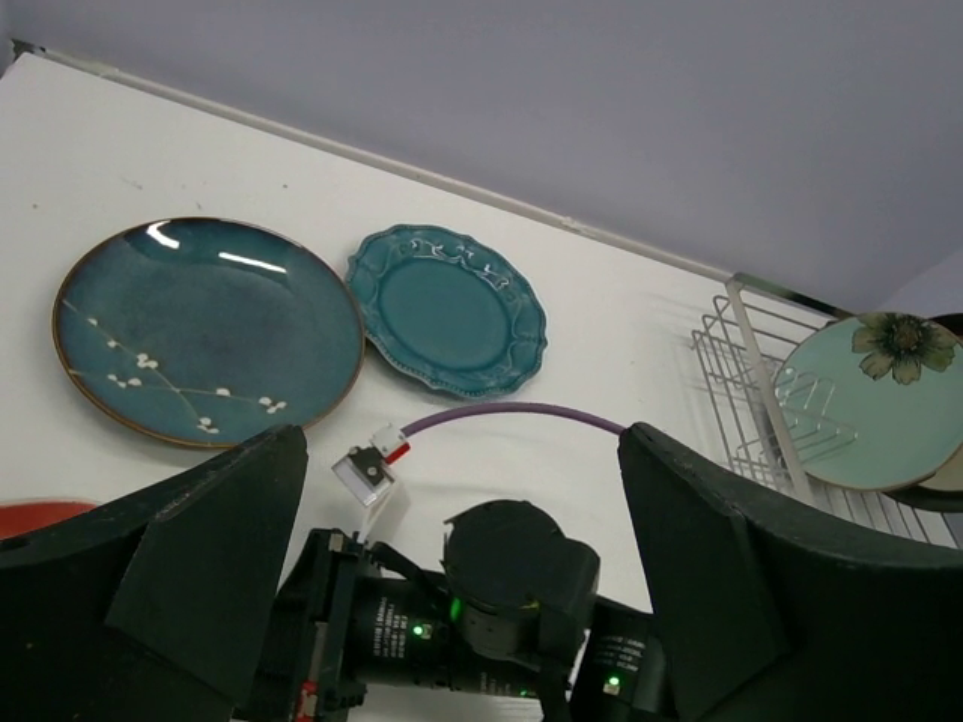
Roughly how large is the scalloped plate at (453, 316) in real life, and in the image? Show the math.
Actual size ~ 20.1 cm
Edges: (372, 236), (521, 384)
Apparent size = sqrt((521 - 372)**2 + (384 - 236)**2) = 210 px
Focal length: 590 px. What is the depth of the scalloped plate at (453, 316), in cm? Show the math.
Depth = focal length * actual size / apparent size = 590 * 20.1 / 210 = 56.5 cm
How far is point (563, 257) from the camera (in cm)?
71.1
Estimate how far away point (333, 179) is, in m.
0.619
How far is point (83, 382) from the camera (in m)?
0.376
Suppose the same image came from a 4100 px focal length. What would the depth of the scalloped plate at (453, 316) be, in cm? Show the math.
Depth = focal length * actual size / apparent size = 4100 * 20.1 / 210 = 392.4 cm
